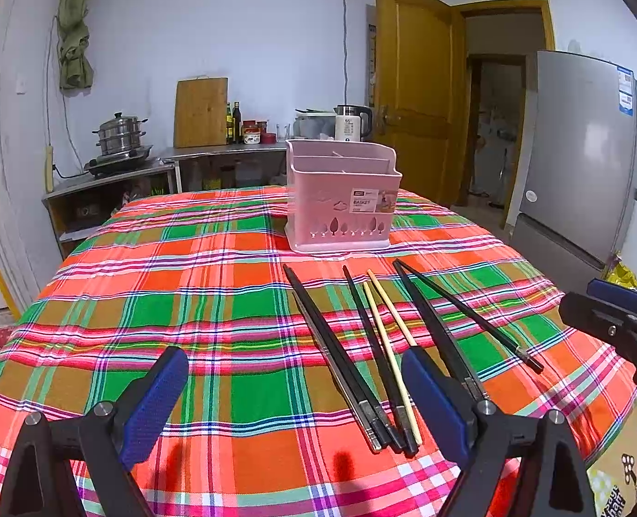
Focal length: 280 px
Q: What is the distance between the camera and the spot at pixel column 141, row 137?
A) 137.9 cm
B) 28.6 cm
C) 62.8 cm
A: A
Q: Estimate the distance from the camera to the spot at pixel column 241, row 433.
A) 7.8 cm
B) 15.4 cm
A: B
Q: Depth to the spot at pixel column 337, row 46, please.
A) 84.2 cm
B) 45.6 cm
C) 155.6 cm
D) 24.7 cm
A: C
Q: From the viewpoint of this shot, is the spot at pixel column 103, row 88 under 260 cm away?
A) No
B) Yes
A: B
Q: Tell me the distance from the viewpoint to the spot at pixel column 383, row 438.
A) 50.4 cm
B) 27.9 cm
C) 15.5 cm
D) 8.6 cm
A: C
